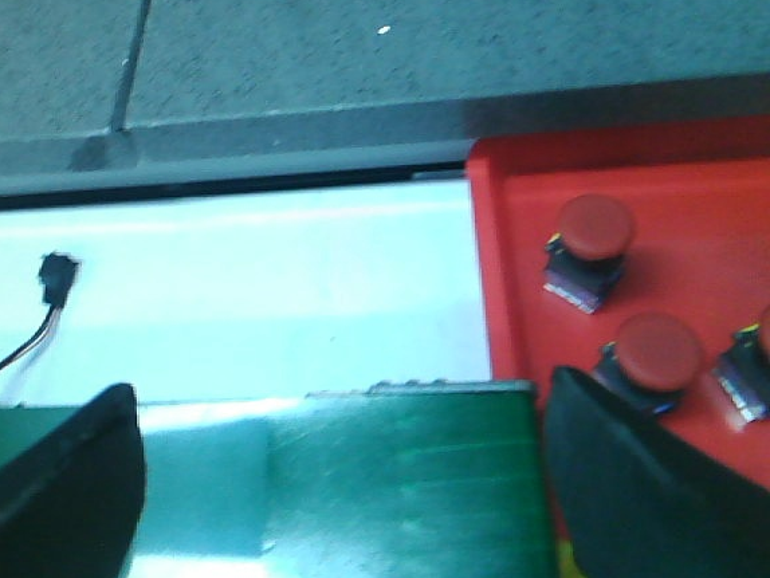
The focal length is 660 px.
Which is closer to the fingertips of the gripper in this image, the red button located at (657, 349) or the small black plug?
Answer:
the red button
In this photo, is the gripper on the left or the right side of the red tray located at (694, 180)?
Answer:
left
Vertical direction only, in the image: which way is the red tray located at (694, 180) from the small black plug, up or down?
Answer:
up
